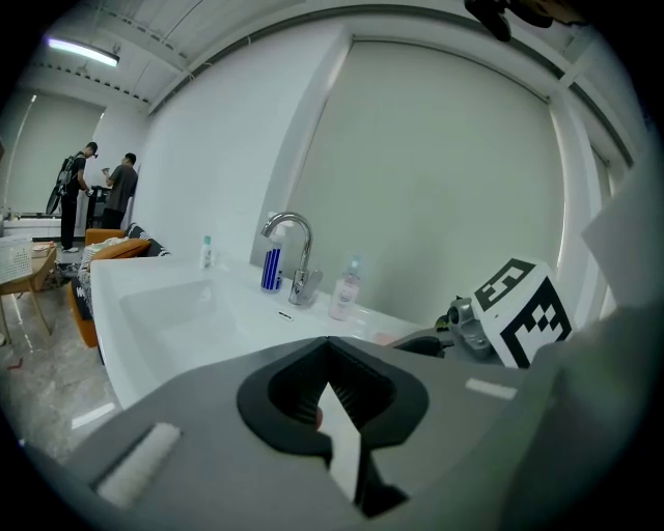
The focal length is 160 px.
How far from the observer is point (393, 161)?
58.6cm

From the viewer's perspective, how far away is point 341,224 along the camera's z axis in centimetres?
66.4

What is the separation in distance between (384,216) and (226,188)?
0.725 m

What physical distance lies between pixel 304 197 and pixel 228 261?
442mm

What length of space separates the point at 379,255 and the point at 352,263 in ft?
0.873

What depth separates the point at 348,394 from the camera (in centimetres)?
8.0

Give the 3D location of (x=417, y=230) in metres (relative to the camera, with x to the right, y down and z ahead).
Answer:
(0.371, -0.131, 0.589)

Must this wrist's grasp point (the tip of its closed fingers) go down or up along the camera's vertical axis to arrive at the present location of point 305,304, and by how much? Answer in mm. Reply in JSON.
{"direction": "down", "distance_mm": 79}

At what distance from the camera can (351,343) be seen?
93 millimetres

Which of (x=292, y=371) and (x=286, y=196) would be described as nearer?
(x=292, y=371)

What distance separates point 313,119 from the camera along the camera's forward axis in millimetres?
629

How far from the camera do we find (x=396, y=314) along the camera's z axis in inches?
24.91

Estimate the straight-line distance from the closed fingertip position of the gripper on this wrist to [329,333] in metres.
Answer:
0.316

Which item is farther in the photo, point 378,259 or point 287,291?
point 378,259

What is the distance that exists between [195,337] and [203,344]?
3.6 cm

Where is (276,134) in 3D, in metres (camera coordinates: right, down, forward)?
(-0.217, -0.543, 0.536)

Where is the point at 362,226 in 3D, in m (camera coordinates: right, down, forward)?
(0.147, -0.152, 0.644)

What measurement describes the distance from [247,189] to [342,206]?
0.416 meters

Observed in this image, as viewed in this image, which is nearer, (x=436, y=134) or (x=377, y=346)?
(x=377, y=346)

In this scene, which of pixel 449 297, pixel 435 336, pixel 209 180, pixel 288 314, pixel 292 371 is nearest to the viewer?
pixel 292 371

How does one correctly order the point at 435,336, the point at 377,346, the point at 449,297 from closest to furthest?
1. the point at 377,346
2. the point at 435,336
3. the point at 449,297

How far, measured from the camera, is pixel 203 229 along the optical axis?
0.675m

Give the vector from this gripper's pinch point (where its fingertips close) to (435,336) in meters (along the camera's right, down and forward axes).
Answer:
(0.107, 0.026, 0.030)

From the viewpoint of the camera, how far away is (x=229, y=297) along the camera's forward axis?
0.464 metres

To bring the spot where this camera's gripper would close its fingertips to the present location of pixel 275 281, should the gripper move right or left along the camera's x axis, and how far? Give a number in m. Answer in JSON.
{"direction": "left", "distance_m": 0.171}

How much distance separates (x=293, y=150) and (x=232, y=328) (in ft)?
2.482

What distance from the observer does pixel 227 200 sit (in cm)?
61.8
